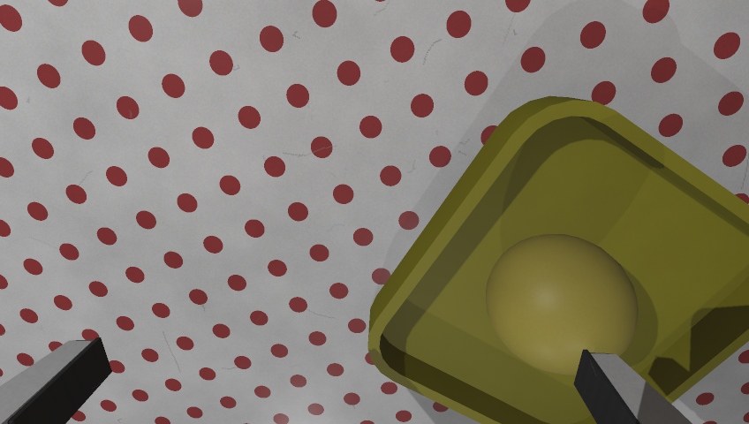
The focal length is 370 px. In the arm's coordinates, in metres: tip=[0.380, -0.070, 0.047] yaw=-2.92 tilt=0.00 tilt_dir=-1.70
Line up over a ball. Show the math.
Ball: pixel (560, 302)
Spot straight below the gripper: (362, 210)
Gap right in the picture ~ 0.072 m
Gap up in the picture ~ -0.013 m
Picture right, in the arm's axes = (cos(yaw), sin(yaw)) = (cos(-2.92), sin(-2.92)) = (-0.976, -0.220)
Picture up, in the arm's axes = (-sin(yaw), cos(yaw)) = (0.220, -0.976)
Move = gap right * picture right + gap up * picture up = 0.072 * (-0.976, -0.220) + (-0.013) * (0.220, -0.976) = (-0.073, -0.003) m
Target = tip + move = (0.380, -0.070) + (-0.073, -0.003) = (0.307, -0.073) m
Length of the move = sqrt((-0.073)**2 + (-0.003)**2) = 0.073 m
Lined up already (within 0.02 m)? 0.073 >= 0.02, so no
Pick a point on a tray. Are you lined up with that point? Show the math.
Tray: pixel (593, 201)
Spot straight below the gripper: (362, 210)
Gap right in the picture ~ 0.105 m
Gap up in the picture ~ 0.007 m
Picture right, in the arm's axes = (cos(yaw), sin(yaw)) = (cos(-2.92), sin(-2.92)) = (-0.976, -0.220)
Picture up, in the arm's axes = (-sin(yaw), cos(yaw)) = (0.220, -0.976)
Move = gap right * picture right + gap up * picture up = 0.105 * (-0.976, -0.220) + 0.007 * (0.220, -0.976) = (-0.101, -0.030) m
Target = tip + move = (0.380, -0.070) + (-0.101, -0.030) = (0.279, -0.100) m
Length of the move = sqrt((-0.101)**2 + (-0.030)**2) = 0.105 m
Lined up (within 0.02 m)? 0.105 >= 0.02, so no
